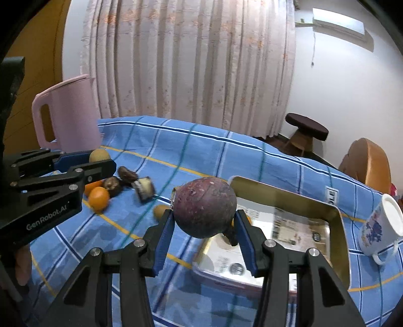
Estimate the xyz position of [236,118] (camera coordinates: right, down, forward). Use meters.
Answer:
(0.343, -0.578, 1.511)

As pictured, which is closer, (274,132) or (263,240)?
(263,240)

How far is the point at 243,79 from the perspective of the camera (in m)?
1.28

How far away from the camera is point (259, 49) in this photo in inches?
44.94

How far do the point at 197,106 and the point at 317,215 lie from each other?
1192 millimetres

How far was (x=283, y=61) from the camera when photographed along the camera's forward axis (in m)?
1.40

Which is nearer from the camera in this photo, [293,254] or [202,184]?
[293,254]

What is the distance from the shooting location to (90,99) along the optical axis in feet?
0.92

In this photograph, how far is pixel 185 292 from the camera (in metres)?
0.13

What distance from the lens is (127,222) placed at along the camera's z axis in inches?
7.72

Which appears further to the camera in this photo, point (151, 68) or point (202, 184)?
point (151, 68)

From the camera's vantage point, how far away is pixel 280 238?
18.9 centimetres

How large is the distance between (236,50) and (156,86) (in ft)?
2.63

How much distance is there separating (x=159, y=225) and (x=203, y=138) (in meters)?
0.23

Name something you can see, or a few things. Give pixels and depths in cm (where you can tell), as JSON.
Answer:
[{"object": "flowered mug", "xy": [381, 223]}, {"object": "pink jug", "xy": [66, 113]}, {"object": "gold tin", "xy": [339, 218]}, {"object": "much larger purple fruit", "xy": [204, 205], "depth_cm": 9.6}, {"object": "small yellowish fruit", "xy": [161, 210]}]

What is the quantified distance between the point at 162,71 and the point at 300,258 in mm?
1148

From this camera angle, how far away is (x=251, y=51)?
3.670ft

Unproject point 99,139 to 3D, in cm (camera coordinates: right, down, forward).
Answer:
(-29.5, -9.7, 36.0)
